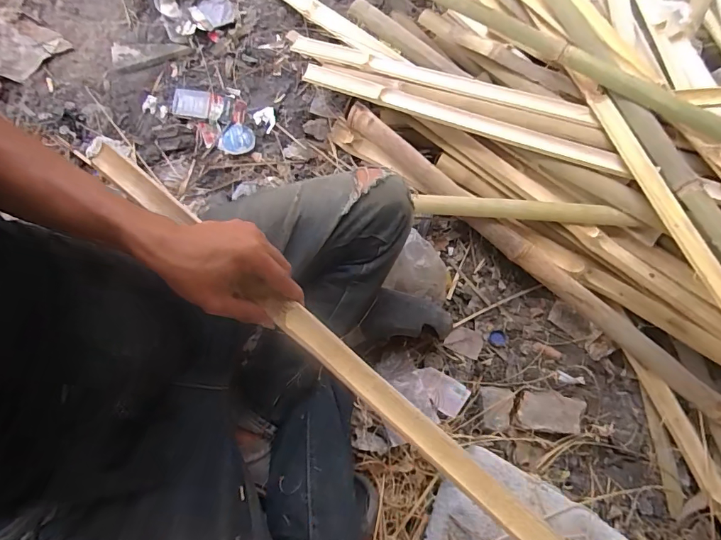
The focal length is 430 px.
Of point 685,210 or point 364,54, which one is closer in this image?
point 685,210

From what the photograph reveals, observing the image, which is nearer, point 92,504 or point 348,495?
point 92,504

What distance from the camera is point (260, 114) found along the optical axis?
34.14 inches

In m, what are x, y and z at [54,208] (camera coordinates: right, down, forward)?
(-0.274, -0.055, 0.385)

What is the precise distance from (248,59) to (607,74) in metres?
0.682

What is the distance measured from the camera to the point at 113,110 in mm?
844

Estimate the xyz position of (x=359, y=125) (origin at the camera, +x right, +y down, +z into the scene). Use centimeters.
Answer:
(-0.2, -27.3, 80.8)

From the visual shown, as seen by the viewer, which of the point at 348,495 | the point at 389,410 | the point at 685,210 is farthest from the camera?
the point at 685,210

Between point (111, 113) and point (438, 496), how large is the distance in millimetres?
922

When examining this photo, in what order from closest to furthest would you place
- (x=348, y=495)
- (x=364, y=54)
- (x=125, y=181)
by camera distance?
1. (x=125, y=181)
2. (x=348, y=495)
3. (x=364, y=54)

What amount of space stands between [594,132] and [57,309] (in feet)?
2.678

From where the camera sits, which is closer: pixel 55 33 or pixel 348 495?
pixel 348 495

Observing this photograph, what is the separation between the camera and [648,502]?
72.2 centimetres

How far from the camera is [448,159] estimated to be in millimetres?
801

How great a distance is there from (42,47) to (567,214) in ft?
3.401

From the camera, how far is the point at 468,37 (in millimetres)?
810

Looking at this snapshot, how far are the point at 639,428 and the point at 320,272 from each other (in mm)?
631

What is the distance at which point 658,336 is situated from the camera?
0.738 m

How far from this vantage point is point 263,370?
0.626 m

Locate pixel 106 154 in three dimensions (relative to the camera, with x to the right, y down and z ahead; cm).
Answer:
(-27.5, -12.5, 46.3)

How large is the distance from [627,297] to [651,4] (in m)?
0.629

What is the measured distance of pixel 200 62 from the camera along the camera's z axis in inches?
34.12

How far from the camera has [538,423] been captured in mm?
735
